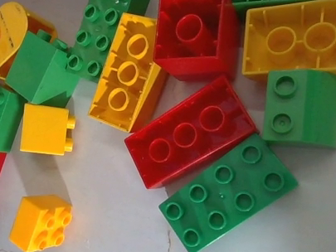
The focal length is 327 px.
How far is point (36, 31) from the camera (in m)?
0.223
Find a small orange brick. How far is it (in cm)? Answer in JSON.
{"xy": [40, 223], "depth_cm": 20.7}
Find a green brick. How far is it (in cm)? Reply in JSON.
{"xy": [229, 193], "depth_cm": 16.1}
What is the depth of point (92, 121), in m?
0.224
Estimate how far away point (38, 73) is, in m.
0.207
